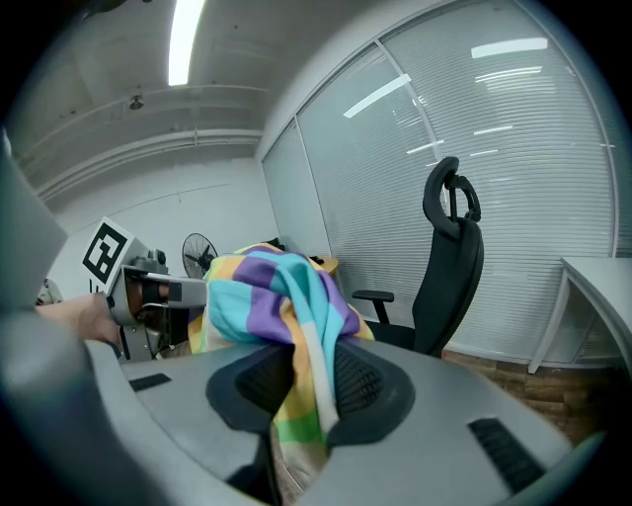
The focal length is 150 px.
> As seen in the photo, which lies farther from the camera: the surface at 228,189 or the surface at 316,258? Reply in plain English.
The surface at 228,189 is the more distant one.
> As seen in the photo, which lies farther from the camera: the surface at 272,217 or the surface at 372,314? Reply in plain English.
The surface at 272,217 is the more distant one.
> As seen in the photo, which lies farther from the camera: the surface at 370,238 or the surface at 305,180? Reply in plain English.
The surface at 305,180 is the more distant one.
